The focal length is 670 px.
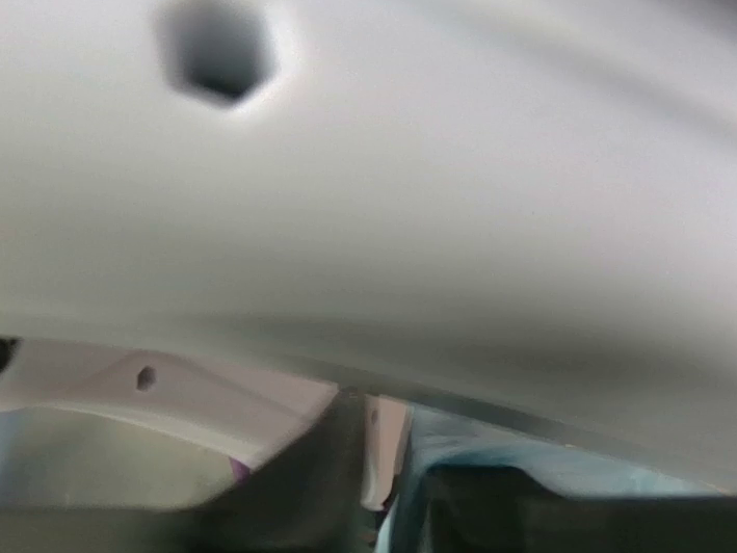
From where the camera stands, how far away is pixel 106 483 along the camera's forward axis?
0.535 m

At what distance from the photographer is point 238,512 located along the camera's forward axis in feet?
0.235

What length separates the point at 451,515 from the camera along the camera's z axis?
7.2 centimetres

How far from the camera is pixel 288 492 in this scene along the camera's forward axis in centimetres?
8.3

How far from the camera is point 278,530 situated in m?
0.064

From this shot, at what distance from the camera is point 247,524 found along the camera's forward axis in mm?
64

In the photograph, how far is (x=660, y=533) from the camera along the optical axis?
0.105 ft

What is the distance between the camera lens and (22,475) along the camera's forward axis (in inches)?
22.75
